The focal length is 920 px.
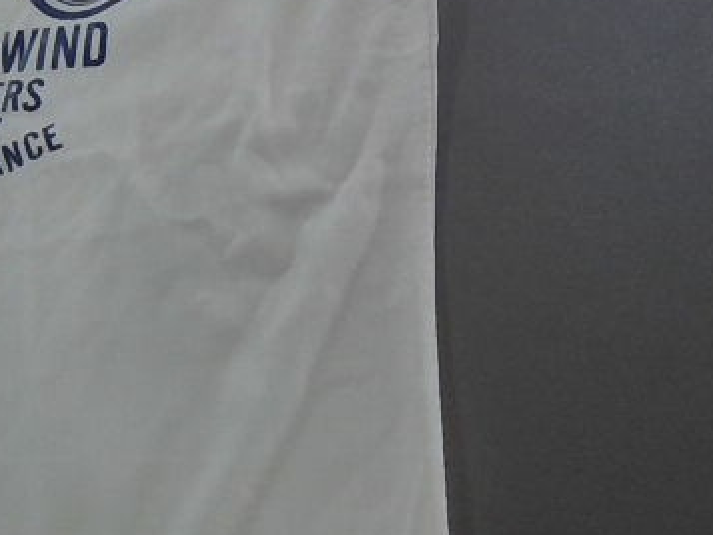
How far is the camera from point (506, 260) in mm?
272

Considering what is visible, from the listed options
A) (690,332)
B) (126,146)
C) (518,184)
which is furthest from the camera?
(126,146)

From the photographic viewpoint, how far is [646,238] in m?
0.267

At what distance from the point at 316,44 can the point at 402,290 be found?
90 mm

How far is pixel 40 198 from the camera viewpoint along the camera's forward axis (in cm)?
30.2

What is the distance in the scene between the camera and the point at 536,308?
267mm

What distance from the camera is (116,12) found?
318 millimetres

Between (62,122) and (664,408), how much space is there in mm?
209

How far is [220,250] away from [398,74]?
8.0 centimetres

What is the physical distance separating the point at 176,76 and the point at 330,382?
11.7 centimetres

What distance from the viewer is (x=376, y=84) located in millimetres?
296

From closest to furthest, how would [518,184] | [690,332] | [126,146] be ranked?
1. [690,332]
2. [518,184]
3. [126,146]

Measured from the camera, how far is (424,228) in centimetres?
27.9

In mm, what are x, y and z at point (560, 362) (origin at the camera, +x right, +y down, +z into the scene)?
(57, 27, 261)

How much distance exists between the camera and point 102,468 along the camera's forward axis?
272mm

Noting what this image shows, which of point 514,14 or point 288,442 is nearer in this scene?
point 288,442

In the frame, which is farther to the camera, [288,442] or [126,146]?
[126,146]

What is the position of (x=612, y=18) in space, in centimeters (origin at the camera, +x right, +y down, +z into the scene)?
(8.3, -8.0, 29.0)

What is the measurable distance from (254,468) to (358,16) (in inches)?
5.83

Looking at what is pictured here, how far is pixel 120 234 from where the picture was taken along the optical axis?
293 mm

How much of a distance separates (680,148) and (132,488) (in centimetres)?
18.8

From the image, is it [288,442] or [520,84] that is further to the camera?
[520,84]

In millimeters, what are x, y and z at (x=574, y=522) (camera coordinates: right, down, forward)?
(58, 67, 248)
